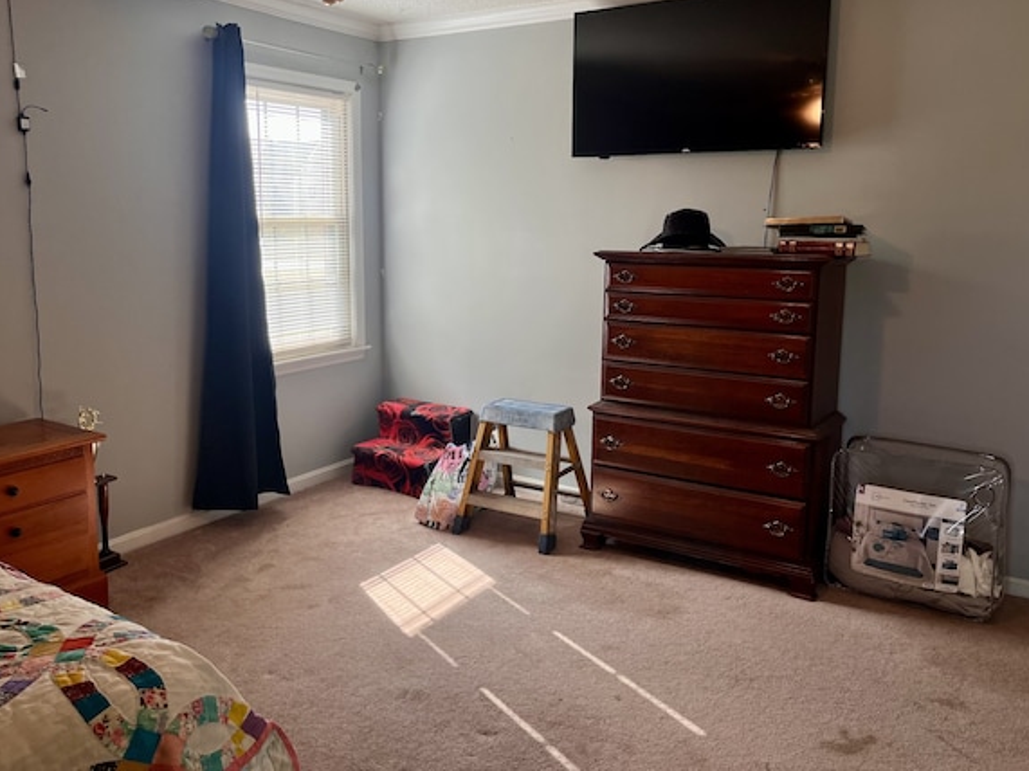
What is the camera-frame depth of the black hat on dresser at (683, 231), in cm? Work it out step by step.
Edge pixels: (642, 245), (725, 245)
Physical span across the view ≈ 35.5 cm
Apparent span = 725 - 642 = 83 px
Focal length ≈ 810 px
Distance = focal length × physical span / apparent span = 810 × 35.5 / 83 = 346.4 cm
